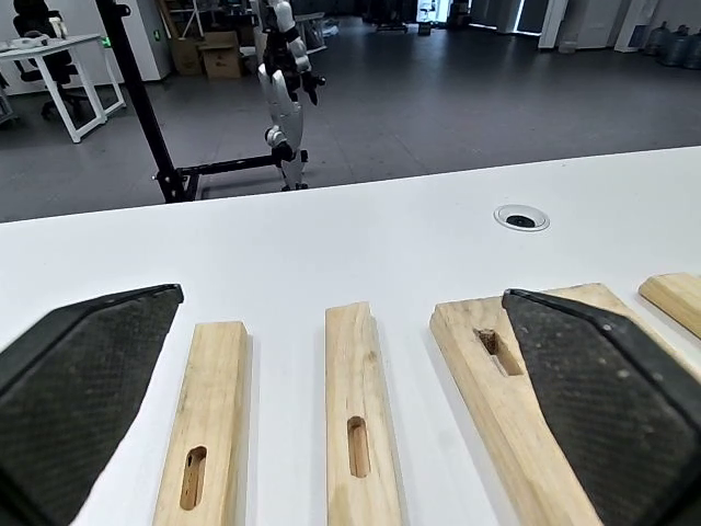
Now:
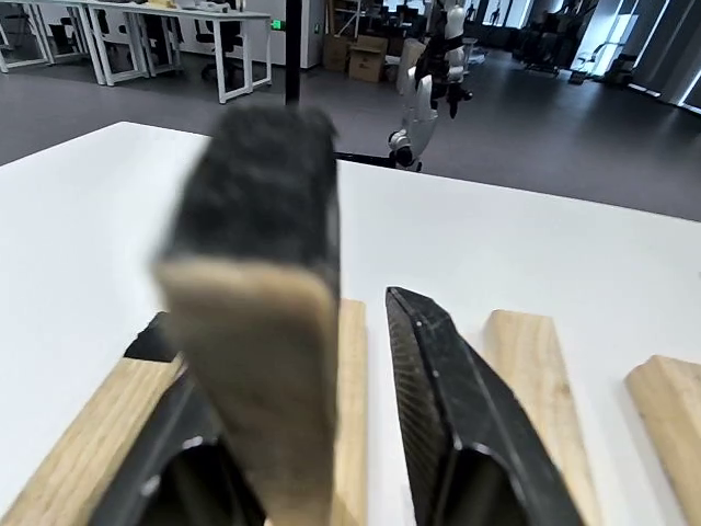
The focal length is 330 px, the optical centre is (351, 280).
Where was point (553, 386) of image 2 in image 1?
[362, 356]
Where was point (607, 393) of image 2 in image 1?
[419, 341]
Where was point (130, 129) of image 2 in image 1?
out of view
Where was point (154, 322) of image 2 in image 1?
hidden
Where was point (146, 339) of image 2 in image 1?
hidden
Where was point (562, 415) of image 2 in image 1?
[368, 376]
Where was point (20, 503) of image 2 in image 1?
out of view
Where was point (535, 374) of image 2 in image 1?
[351, 352]
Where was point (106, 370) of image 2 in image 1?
hidden
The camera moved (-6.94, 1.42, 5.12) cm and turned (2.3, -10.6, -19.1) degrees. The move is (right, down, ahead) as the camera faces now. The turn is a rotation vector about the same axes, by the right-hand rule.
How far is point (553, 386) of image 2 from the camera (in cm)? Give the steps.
Match in image 1: (362, 356)
Lens distortion: small
Without the rotation = (362, 356) rotated by (-2.3, 10.6, 19.1) degrees = (395, 381)
Parallax in x = 395 - 553 = -158 px
Pixels from centre = 395 - 351 = 44 px
Depth = (focal length · move right - pixels from centre · move ahead) / parallax = (330 · (-6.94) - 44 · 5.12) / (-158) = (-2290.2 - 225.28) / (-158) = -2515.48 / (-158) = 15.9 cm
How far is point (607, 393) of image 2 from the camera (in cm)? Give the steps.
Match in image 1: (419, 341)
Lens distortion: small
Without the rotation = (419, 341) rotated by (-2.3, 10.6, 19.1) degrees = (458, 389)
Parallax in x = 458 - 607 = -149 px
Pixels from centre = 458 - 351 = 107 px
Depth = (focal length · move right - pixels from centre · move ahead) / parallax = (330 · (-6.94) - 107 · 5.12) / (-149) = (-2290.2 - 547.84) / (-149) = -2838.04 / (-149) = 19.0 cm
